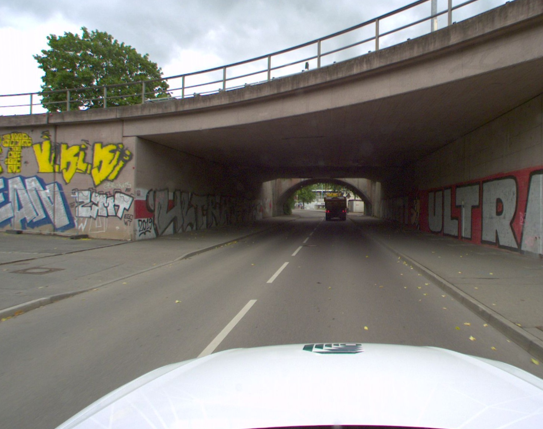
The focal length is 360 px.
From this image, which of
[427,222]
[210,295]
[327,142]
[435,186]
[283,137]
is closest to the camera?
[210,295]

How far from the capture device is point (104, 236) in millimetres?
16861

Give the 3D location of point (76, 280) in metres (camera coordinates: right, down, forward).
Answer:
(-4.10, 1.41, 8.56)

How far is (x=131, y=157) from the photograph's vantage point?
16146mm

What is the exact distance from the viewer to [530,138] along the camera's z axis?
30.0 feet

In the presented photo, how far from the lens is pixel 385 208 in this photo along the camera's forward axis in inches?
1471

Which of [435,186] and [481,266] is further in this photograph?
[435,186]

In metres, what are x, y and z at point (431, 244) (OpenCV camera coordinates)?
(6.45, 1.18, 13.51)

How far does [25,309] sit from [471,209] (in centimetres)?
1402

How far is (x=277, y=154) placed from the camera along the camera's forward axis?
21130 mm

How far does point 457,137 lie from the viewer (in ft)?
48.2

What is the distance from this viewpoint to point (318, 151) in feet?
65.1

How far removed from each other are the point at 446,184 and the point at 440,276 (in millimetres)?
11219

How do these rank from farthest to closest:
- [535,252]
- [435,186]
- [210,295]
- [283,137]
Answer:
1. [435,186]
2. [283,137]
3. [535,252]
4. [210,295]

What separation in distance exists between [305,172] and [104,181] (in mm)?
19477

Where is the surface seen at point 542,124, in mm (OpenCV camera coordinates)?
(7268, -2370, 8529)

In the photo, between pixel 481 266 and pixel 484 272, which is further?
pixel 481 266

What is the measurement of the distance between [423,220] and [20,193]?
20928 mm

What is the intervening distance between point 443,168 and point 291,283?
13.2 m

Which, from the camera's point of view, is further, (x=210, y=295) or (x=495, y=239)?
(x=495, y=239)

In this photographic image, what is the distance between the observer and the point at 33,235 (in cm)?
1746

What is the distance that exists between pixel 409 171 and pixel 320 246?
555 inches

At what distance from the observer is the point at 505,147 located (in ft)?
34.8
